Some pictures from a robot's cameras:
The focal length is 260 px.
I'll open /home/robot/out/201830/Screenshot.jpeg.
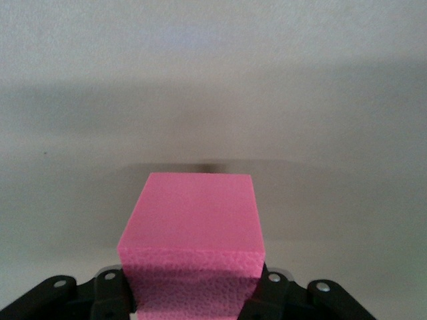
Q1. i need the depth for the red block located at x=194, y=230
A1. Around 0.114 meters.

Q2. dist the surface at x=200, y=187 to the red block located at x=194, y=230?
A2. My estimate is 0.034 meters.

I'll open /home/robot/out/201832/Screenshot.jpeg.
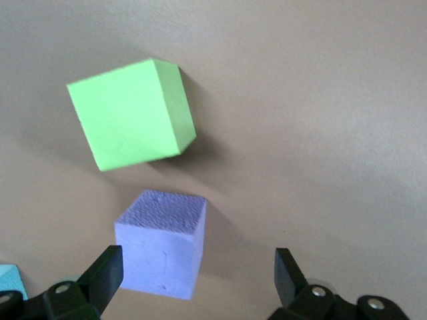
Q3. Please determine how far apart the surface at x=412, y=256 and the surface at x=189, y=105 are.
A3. Estimated: 0.243 meters.

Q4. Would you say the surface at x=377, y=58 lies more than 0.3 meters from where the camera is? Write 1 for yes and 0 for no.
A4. 0

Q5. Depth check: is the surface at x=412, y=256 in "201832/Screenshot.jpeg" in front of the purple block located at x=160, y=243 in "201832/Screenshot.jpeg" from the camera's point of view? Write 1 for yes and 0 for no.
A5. 0

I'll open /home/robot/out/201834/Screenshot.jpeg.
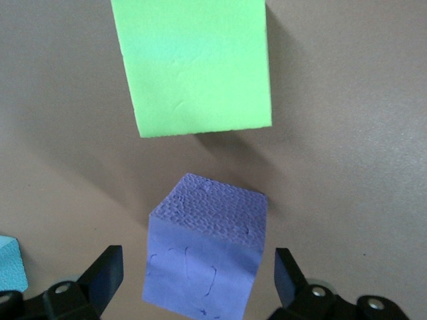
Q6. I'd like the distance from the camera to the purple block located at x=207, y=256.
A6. I'd say 0.132 meters.

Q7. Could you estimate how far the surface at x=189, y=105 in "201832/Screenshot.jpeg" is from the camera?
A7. Its depth is about 0.219 meters.

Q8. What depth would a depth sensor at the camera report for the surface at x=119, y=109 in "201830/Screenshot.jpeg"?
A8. Approximately 0.170 meters.

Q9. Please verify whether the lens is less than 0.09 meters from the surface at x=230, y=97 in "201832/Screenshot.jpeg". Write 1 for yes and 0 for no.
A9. 0

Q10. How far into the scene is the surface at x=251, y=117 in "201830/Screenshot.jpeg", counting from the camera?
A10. The depth is 0.173 meters.

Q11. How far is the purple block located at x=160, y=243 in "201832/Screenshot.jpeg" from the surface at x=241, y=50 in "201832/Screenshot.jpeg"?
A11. They're about 0.160 meters apart.

